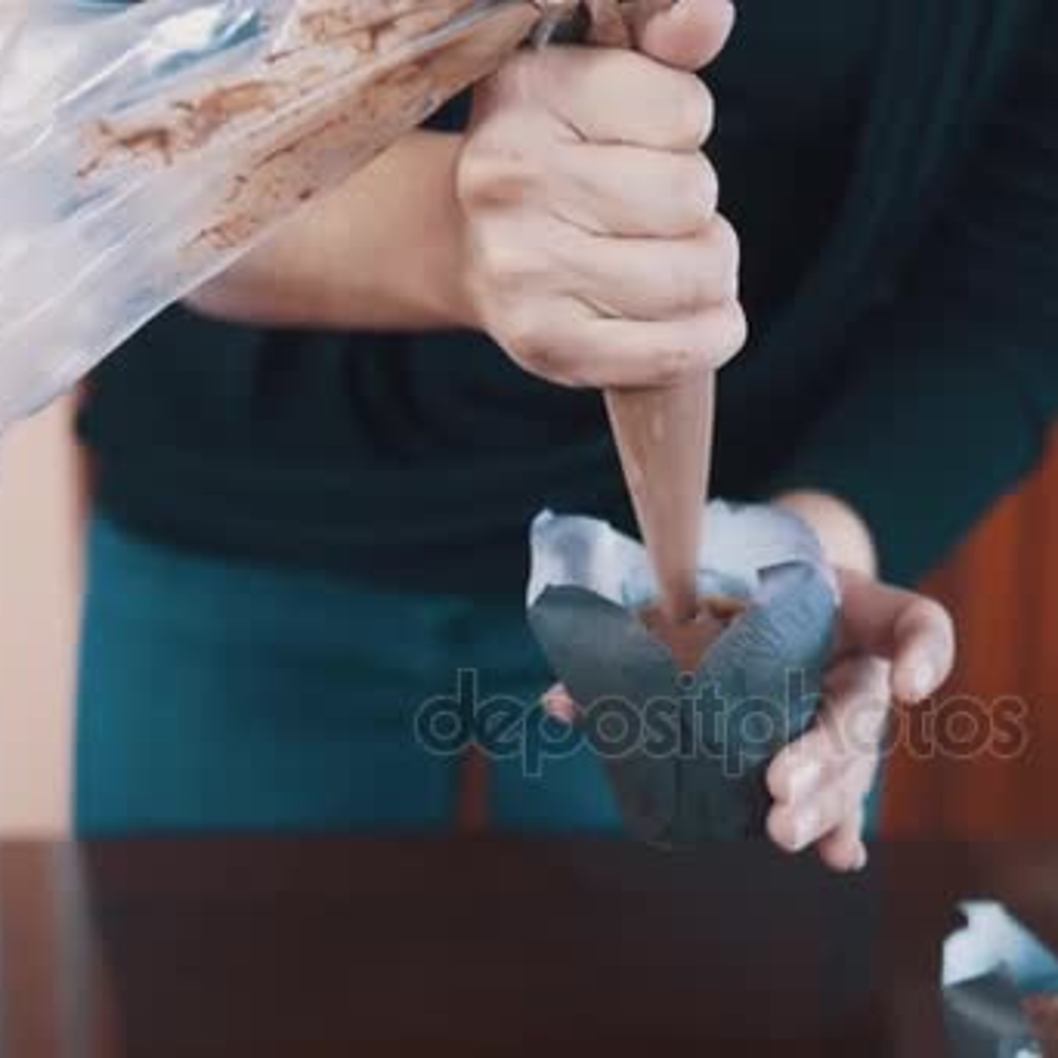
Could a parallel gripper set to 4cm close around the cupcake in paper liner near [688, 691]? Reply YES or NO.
NO
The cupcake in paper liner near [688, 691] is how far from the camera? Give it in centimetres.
roughly 88.3cm
